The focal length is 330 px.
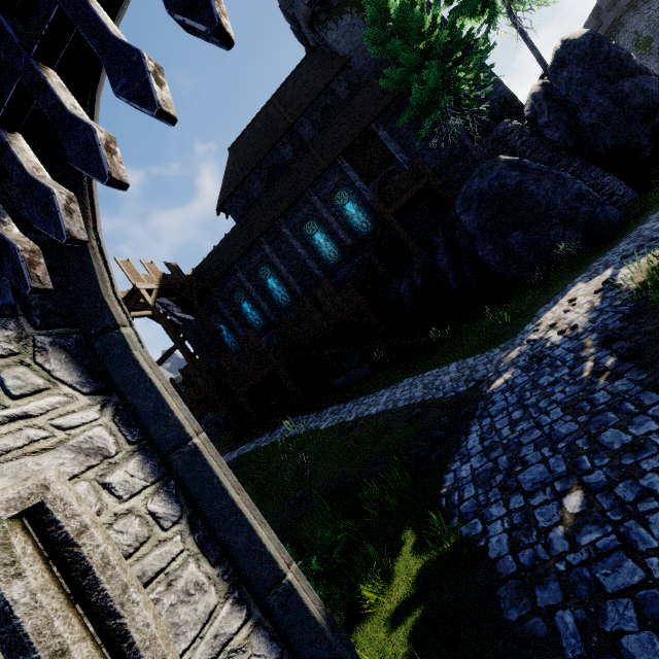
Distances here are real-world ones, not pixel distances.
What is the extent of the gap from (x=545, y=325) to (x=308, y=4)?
29.1 m

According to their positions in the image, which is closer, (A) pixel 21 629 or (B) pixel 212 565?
(A) pixel 21 629

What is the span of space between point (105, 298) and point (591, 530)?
5191 mm

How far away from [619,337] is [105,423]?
322 inches

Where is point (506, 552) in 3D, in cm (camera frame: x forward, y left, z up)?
(378, -203, -256)

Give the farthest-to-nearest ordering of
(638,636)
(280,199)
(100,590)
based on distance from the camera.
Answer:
(280,199)
(638,636)
(100,590)

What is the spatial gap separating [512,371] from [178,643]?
8.61 metres

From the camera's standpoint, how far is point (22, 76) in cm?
200

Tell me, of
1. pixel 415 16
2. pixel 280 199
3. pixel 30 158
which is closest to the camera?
pixel 30 158

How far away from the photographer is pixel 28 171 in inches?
82.2

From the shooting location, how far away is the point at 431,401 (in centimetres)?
996

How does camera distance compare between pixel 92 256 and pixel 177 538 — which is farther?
pixel 92 256

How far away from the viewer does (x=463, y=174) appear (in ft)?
65.7

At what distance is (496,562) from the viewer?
375 cm

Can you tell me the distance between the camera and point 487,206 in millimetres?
16250

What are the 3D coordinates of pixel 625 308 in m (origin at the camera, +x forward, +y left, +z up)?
(7.27, -6.53, 0.47)

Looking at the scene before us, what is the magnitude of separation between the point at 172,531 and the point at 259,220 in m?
25.2

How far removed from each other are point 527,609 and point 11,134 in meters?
5.63

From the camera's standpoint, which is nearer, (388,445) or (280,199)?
(388,445)

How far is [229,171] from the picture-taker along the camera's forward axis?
2994cm

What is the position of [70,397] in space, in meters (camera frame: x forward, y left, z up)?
(2.49, 1.96, -0.52)

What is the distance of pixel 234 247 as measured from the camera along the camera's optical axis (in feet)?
86.2

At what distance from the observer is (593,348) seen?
6.64 m
